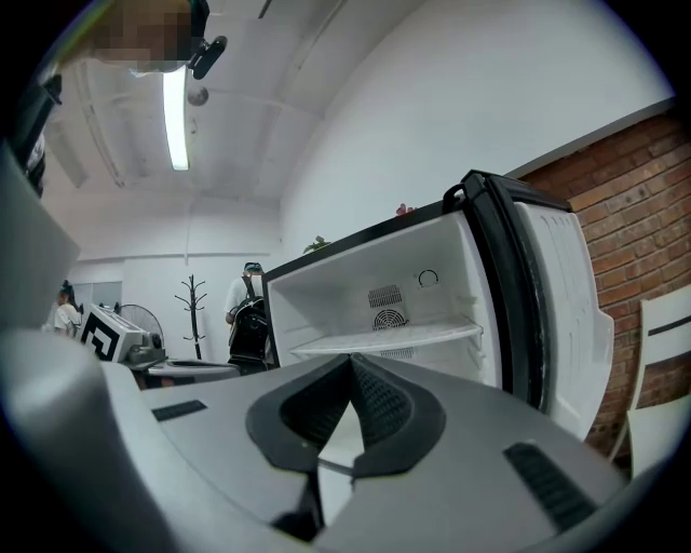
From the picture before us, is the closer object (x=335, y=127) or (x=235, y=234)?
(x=335, y=127)

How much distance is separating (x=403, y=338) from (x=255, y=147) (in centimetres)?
252.5

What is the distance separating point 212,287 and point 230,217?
45.24 inches

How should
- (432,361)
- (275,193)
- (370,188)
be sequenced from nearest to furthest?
(432,361), (370,188), (275,193)

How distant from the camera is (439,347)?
1.134 feet

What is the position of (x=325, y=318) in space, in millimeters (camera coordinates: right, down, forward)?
(-65, 124, 457)

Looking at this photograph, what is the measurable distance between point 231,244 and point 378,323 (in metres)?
2.54

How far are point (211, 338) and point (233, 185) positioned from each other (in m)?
2.25

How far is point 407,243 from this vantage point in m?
0.23

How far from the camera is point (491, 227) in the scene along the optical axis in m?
0.13

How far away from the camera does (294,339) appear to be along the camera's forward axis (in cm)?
34.7

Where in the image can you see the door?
(563, 313)

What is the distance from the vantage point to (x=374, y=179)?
3.002 feet

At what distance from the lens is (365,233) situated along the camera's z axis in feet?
0.76

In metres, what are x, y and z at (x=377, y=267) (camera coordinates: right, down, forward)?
(0.062, -0.016, 0.346)

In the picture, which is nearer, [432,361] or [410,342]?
[410,342]

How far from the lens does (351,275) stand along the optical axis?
37.2cm

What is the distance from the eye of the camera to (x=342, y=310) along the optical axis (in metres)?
0.48
